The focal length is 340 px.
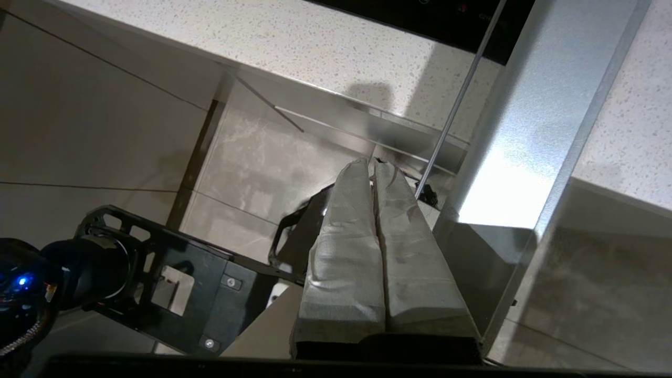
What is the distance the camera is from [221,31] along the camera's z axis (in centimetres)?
43.5

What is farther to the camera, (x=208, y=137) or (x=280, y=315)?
(x=208, y=137)

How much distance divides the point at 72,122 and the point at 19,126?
0.111m

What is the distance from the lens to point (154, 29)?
17.80 inches

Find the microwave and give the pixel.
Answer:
(546, 104)

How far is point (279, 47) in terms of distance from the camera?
1.379 ft

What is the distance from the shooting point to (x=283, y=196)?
1246 millimetres

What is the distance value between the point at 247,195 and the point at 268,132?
0.824 ft

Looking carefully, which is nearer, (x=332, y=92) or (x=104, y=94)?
(x=332, y=92)

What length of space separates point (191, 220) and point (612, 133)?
1.326m

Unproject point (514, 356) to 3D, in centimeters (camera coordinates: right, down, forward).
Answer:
(62.4, 58.8, 117.8)

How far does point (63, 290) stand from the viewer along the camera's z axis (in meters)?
0.351

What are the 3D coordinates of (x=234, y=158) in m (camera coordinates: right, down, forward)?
(-0.385, -0.117, 1.270)

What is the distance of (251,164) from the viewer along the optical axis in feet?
4.125

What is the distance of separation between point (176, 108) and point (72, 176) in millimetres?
382

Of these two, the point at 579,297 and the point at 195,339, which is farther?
the point at 579,297

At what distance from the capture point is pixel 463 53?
0.379 metres

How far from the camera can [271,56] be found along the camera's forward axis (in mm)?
422
